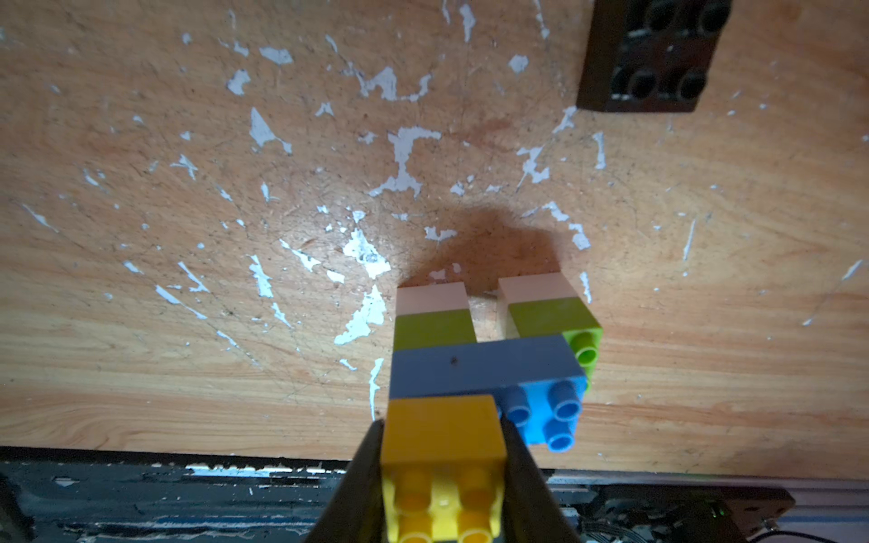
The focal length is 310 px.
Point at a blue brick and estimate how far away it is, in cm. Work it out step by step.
Position in the image: (529, 372)
Opposite edges: (393, 353), (581, 398)
Size in pixels = √((581 − 393)² + (398 − 353)²) = 193 px
Actual size ≈ 6.3 cm
Distance from the camera = focal length × actual size ÷ size in pixels = 310 × 6.3 ÷ 193 = 10.1 cm
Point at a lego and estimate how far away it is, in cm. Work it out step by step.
Position in the image: (441, 449)
Opposite edges: (381, 469), (503, 469)
Size in pixels = 503 − 381 = 122 px
Actual size ≈ 2.9 cm
Distance from the camera = focal length × actual size ÷ size in pixels = 310 × 2.9 ÷ 122 = 7.4 cm
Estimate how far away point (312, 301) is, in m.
0.14
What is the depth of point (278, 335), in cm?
15.1
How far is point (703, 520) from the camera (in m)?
0.27
